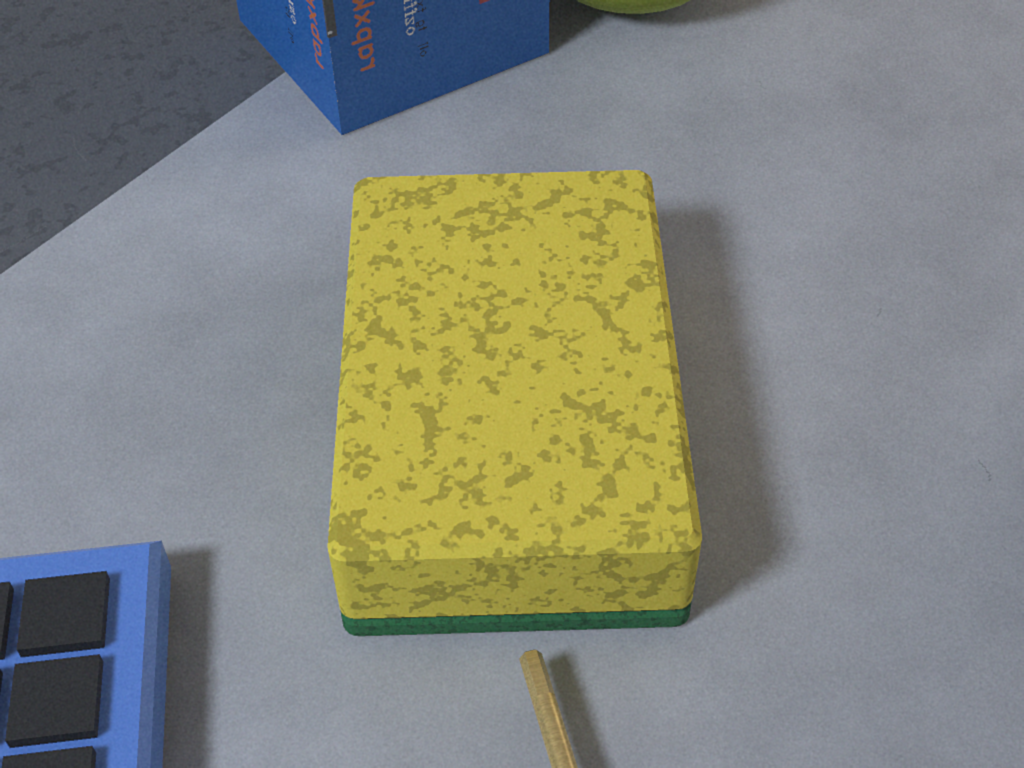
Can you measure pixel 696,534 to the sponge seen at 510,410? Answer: ~4.7 cm
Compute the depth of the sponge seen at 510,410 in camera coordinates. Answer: ~28.4 cm
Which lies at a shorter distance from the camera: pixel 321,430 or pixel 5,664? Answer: pixel 5,664
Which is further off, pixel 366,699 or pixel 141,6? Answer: pixel 141,6
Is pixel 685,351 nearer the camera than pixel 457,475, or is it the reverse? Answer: pixel 457,475
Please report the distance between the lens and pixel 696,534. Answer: ~26.4 cm
